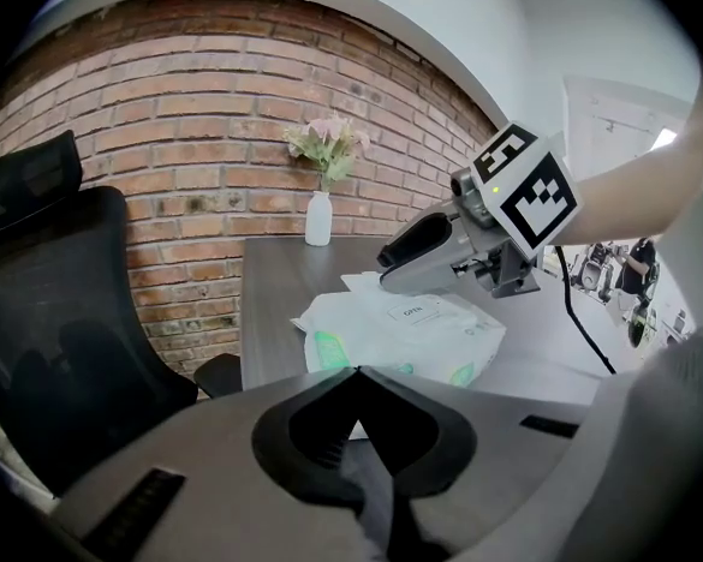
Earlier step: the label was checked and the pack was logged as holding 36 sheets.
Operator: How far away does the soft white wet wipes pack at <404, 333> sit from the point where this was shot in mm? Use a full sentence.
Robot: The distance between the camera and the soft white wet wipes pack at <404, 333> comes out to 139 mm.
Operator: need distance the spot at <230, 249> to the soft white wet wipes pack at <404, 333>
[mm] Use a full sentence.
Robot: A string stretched from the spot at <230, 249> to the soft white wet wipes pack at <404, 333> would measure 480 mm.
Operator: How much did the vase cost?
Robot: The photo can't show that.
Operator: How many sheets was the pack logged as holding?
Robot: 36 sheets
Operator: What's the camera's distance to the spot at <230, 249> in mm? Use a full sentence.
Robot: From the viewpoint of this photo, the spot at <230, 249> is 426 mm away.
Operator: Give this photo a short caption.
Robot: Grippers at a table by a brick wall
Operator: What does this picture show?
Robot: A hand-held gripper with black-and-white square markers is beside a white and green soft pack on a dark table, with a vase of flowers, a black office chair and a brick wall behind.
